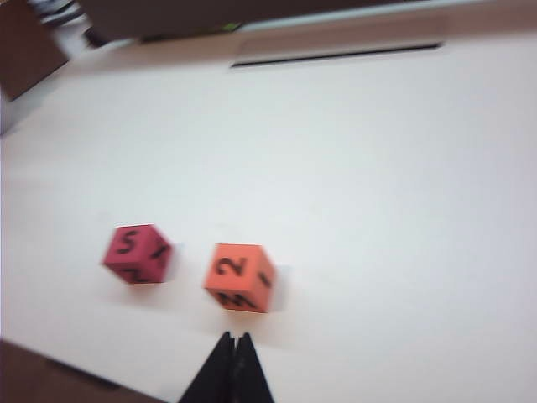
- Would the left-right distance between the orange block at [241, 276] and the red block at [138, 253] start shrinking if the orange block at [241, 276] rolled toward the right of the picture?
- no
- Which direction, left or right, must x grow across the image so that the red block at [138, 253] gets a smaller x than the orange block at [241, 276]?
- right
